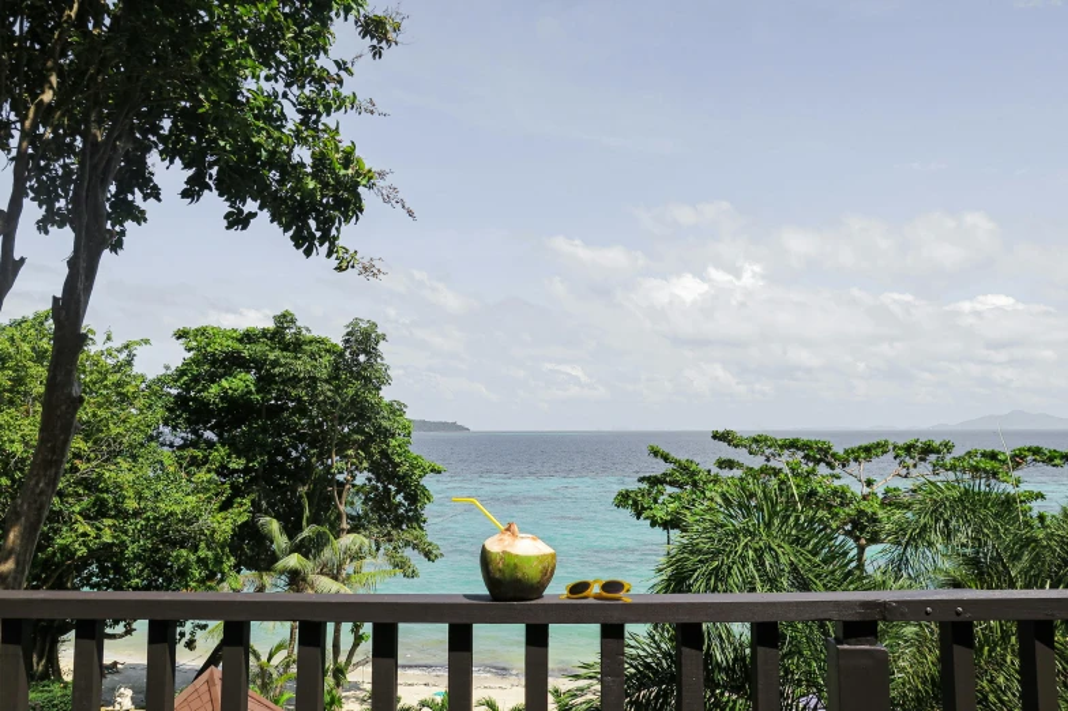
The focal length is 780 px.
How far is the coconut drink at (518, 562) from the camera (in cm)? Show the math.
Edge pixels: (514, 522), (514, 601)
Real span ≈ 13.5 cm
Span in the image = 601 - 522 = 79 px
Distance from the camera = focal length × real span / span in the image = 780 × 13.5 / 79 = 133.3 cm
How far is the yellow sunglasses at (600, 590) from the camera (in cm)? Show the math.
Edge pixels: (565, 588), (630, 591)
Real span ≈ 11.2 cm
Span in the image = √((630 - 565)² + (591 - 588)²) = 65 px
Distance from the camera = focal length × real span / span in the image = 780 × 11.2 / 65 = 134.4 cm
